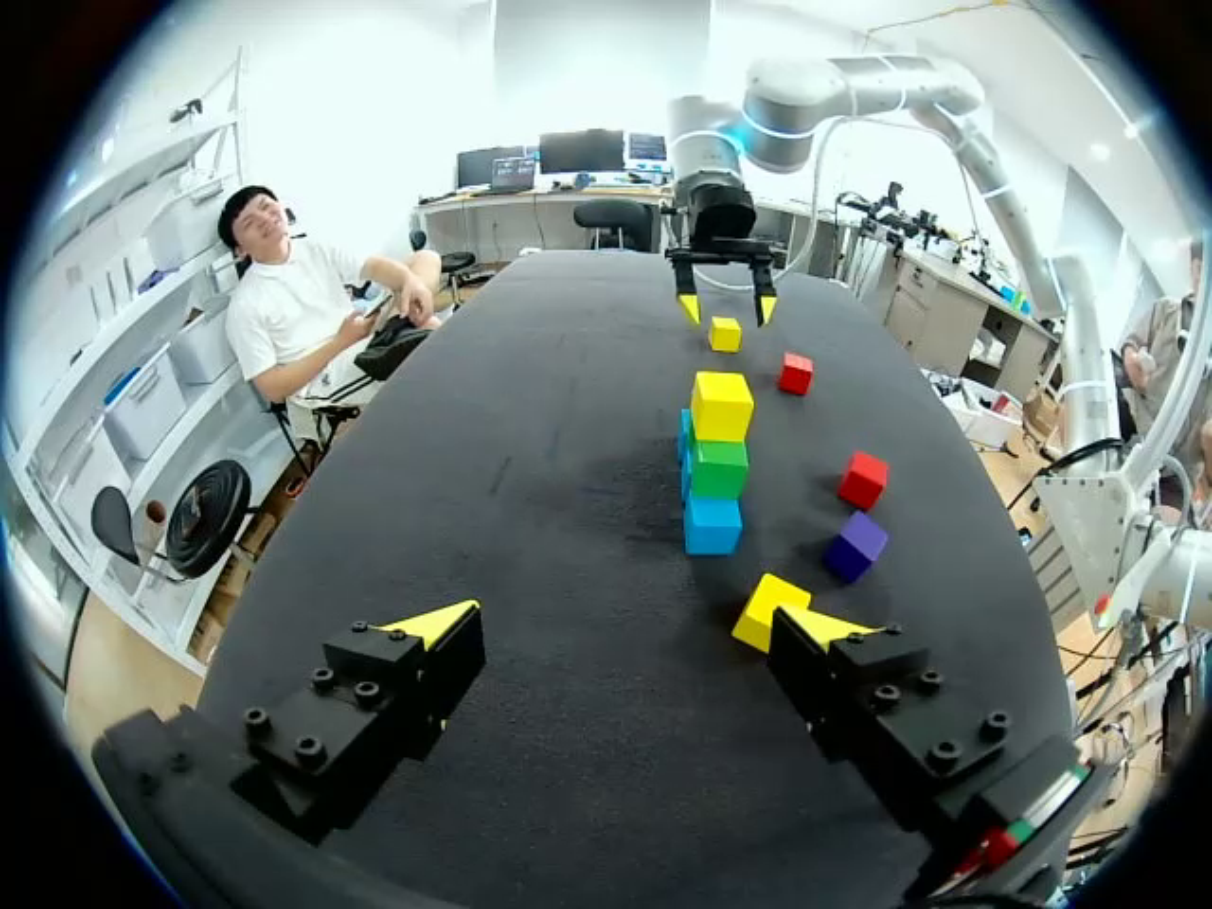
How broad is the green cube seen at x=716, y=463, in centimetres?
Close to 3.2 centimetres.
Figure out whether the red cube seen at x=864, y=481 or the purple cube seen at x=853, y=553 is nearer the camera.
Looks like the purple cube.
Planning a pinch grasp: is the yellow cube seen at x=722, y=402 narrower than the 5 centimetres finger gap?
Yes
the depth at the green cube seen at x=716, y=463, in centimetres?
The green cube seen at x=716, y=463 sits about 22.3 centimetres away.
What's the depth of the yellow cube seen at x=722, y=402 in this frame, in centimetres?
The camera is 21.7 centimetres from the yellow cube seen at x=722, y=402.
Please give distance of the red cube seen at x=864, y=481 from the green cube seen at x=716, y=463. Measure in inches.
Straight line: 5.4 inches.
